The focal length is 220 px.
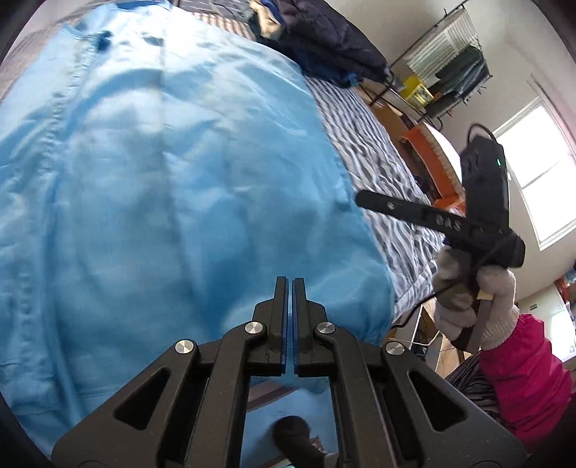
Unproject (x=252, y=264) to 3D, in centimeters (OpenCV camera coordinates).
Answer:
(-2.6, 2.6, 16.1)

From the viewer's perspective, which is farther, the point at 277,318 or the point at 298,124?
the point at 298,124

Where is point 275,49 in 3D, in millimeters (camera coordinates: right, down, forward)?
(-25, -396, 369)

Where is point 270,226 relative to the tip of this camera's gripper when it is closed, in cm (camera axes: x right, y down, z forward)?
(-1.4, -3.7, 5.1)

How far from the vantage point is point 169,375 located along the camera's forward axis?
5.3 centimetres

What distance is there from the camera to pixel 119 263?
0.12m

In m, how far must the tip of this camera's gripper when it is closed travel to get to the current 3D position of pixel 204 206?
0.09

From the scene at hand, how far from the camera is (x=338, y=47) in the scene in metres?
0.32

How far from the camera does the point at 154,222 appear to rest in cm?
14.2

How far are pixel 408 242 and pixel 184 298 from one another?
314 millimetres

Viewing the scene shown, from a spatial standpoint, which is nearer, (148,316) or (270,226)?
(148,316)

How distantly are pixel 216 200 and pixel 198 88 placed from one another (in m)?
0.16

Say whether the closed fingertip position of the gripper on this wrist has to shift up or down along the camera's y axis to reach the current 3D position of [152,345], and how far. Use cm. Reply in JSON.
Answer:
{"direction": "down", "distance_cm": 3.7}

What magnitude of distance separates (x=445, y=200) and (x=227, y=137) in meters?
1.77

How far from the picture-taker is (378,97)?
5.541ft

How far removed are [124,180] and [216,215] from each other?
0.08 m

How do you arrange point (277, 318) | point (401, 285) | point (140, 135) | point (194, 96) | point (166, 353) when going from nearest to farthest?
point (166, 353) < point (277, 318) < point (140, 135) < point (194, 96) < point (401, 285)

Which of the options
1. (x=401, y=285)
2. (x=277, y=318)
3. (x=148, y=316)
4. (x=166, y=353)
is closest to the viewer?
(x=166, y=353)

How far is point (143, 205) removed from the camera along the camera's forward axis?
5.49 inches

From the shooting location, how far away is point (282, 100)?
278mm

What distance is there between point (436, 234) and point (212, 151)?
41.6 cm

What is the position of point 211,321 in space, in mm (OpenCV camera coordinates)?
(-49, 60, 130)

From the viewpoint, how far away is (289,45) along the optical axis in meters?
0.32

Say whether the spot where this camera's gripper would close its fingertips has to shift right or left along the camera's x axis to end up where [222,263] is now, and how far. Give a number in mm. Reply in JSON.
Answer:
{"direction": "left", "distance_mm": 46}

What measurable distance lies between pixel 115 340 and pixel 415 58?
2.45 metres

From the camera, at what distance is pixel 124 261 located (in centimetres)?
11.9

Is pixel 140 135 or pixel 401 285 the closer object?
pixel 140 135
